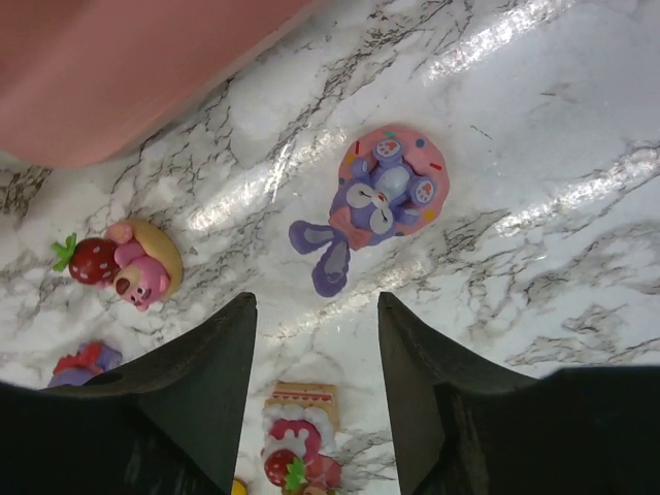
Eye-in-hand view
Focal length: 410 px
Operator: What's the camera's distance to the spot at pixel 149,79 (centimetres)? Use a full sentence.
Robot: The estimated depth of the spot at pixel 149,79 from the camera is 22.5 cm.
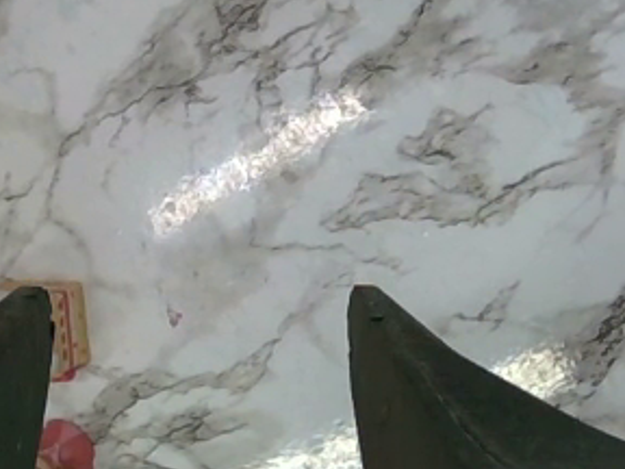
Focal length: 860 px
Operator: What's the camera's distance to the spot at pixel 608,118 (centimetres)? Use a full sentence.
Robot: The estimated depth of the spot at pixel 608,118 from the camera is 29.1 cm.
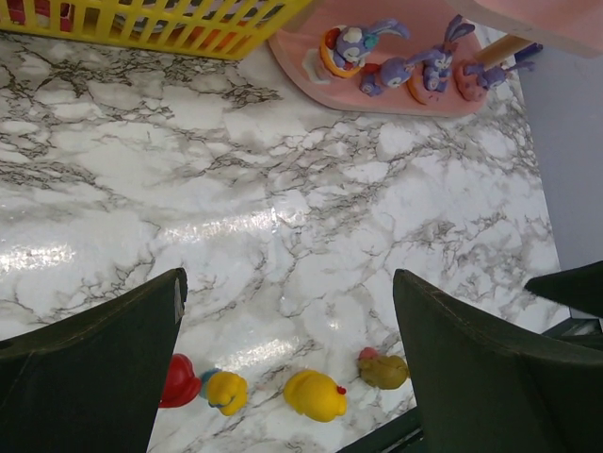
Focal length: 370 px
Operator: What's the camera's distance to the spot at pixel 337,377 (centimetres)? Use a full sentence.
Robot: The estimated depth of the spot at pixel 337,377 from the camera is 39.0 cm.
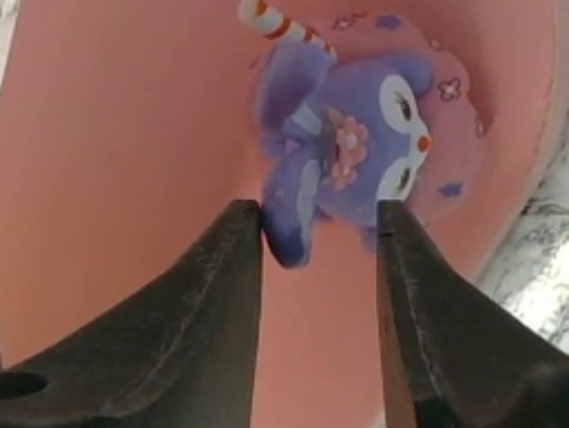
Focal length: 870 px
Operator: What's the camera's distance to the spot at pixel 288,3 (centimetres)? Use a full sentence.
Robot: The estimated depth of the spot at pixel 288,3 from the camera is 23.4 cm.
